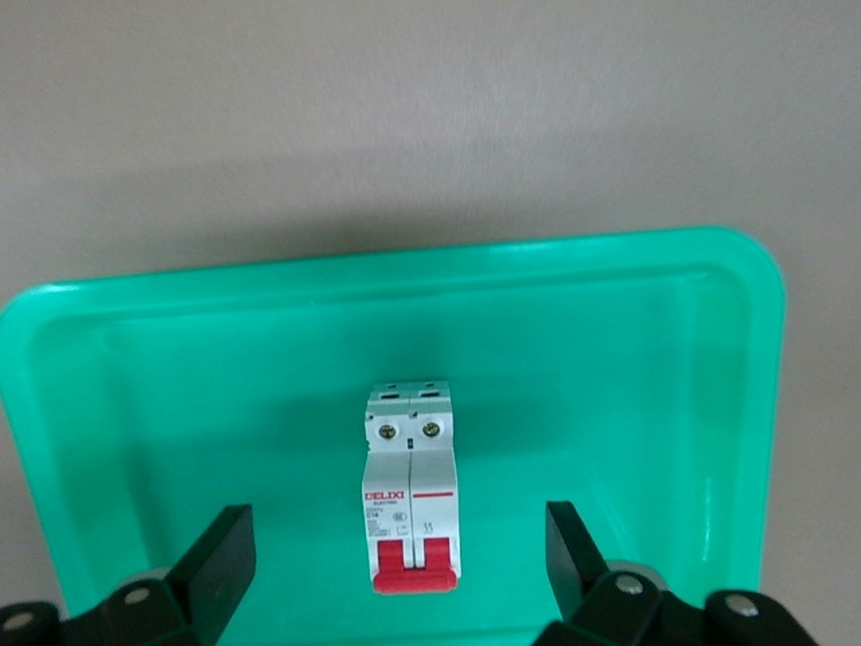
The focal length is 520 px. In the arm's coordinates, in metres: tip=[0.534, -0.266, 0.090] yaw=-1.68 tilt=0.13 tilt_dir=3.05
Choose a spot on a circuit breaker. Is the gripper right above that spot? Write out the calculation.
Circuit breaker: pixel (410, 486)
Where the gripper would land: (404, 458)
Error right in the picture: about 0.004 m
Error up in the picture: about -0.006 m
Picture right, in the arm's axes = (cos(yaw), sin(yaw)) = (cos(-1.68), sin(-1.68)) = (-0.109, -0.994)
Picture up, in the arm's axes = (-sin(yaw), cos(yaw)) = (0.994, -0.109)
Move = error right * picture right + error up * picture up = 0.004 * (-0.109, -0.994) + (-0.006) * (0.994, -0.109) = (-0.006, -0.003) m
New position = tip + move = (0.534, -0.266) + (-0.006, -0.003) = (0.528, -0.269) m
Length of the move = sqrt((-0.006)^2 + (-0.003)^2) = 0.007 m
Lined up (within 0.02 m)? 0.007 < 0.02, so yes
